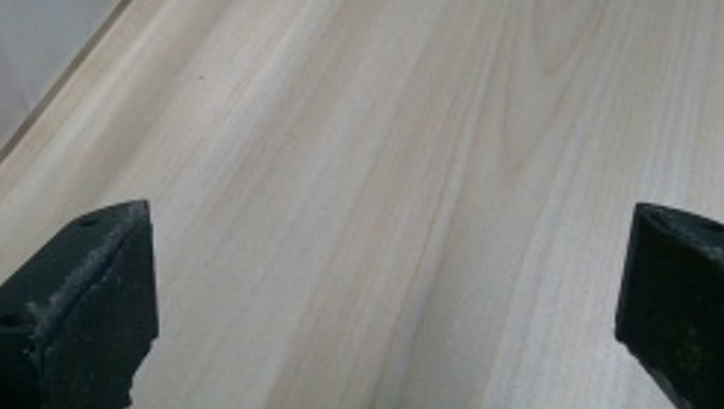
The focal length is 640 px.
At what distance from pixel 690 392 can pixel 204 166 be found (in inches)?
4.97

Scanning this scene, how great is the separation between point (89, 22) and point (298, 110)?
0.063m

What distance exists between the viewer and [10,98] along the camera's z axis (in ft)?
0.495

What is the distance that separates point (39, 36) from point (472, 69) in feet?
0.398

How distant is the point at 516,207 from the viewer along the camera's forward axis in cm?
17.4

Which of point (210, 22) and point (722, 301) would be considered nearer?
point (722, 301)

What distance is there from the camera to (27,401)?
0.061 metres

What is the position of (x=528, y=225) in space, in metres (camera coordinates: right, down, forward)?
(0.044, 0.005, 0.172)

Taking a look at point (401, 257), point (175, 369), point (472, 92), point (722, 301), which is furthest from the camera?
point (472, 92)

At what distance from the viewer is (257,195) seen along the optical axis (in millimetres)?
168

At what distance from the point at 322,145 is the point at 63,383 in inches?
4.73

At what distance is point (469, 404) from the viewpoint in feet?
0.481

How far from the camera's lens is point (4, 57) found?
14.1cm

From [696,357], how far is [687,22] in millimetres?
173

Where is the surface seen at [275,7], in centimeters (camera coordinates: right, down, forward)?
(-2.8, -6.3, 20.2)

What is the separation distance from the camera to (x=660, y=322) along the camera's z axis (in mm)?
87

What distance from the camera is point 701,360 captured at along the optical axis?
8.0 centimetres

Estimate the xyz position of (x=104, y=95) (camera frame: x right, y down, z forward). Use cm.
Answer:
(-7.3, -3.1, 17.8)

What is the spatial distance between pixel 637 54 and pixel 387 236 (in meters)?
0.108

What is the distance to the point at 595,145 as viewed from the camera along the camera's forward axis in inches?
7.40

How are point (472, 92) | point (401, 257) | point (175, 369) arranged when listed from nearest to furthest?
1. point (175, 369)
2. point (401, 257)
3. point (472, 92)

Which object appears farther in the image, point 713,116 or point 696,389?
point 713,116

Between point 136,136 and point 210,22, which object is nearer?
point 136,136
